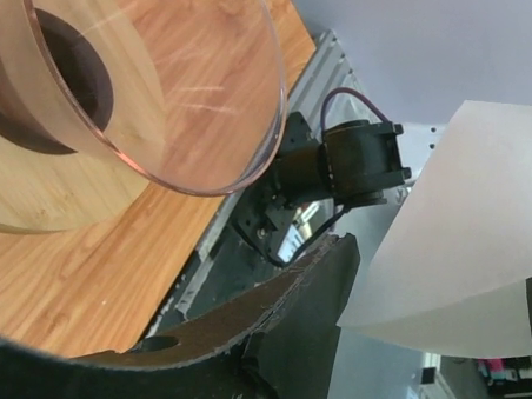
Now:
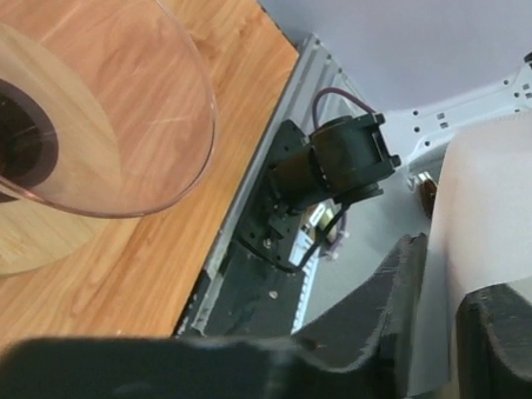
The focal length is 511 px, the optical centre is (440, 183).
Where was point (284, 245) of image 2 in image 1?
[276, 238]
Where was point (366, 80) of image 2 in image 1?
[376, 87]
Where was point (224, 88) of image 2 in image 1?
[242, 68]
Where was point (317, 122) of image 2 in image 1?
[324, 120]
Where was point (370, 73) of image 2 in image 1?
[380, 79]
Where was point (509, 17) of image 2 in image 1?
[527, 51]
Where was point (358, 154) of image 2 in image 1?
[371, 160]
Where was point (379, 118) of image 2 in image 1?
[398, 128]
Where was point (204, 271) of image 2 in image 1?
[195, 252]
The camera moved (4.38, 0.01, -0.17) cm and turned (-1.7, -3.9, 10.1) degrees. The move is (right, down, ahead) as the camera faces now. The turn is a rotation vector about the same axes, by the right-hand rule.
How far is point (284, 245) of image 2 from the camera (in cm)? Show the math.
Match in image 1: (276, 238)
Lens distortion: small
With the camera's turn undone = (276, 238) rotated by (1.7, 3.9, -10.1) degrees = (324, 246)
Parallax in x = 324 − 284 = 40 px
Pixels from centre = 324 − 440 = -116 px
Depth = (focal length × move right − pixels from centre × move ahead) ÷ parallax = (511 × 4.38 − (-116) × (-0.17)) ÷ 40 = (2238.18 − 19.72) ÷ 40 = 2218.46 ÷ 40 = 55.5 cm
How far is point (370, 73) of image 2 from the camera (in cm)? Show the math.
Match in image 1: (380, 79)
Lens distortion: small
With the camera's turn undone = (380, 79) rotated by (1.7, 3.9, -10.1) degrees = (396, 73)
Parallax in x = 396 − 370 = 26 px
Pixels from centre = 396 − 440 = -44 px
Depth = (focal length × move right − pixels from centre × move ahead) ÷ parallax = (511 × 4.38 − (-44) × (-0.17)) ÷ 26 = (2238.18 − 7.48) ÷ 26 = 2230.7 ÷ 26 = 85.8 cm
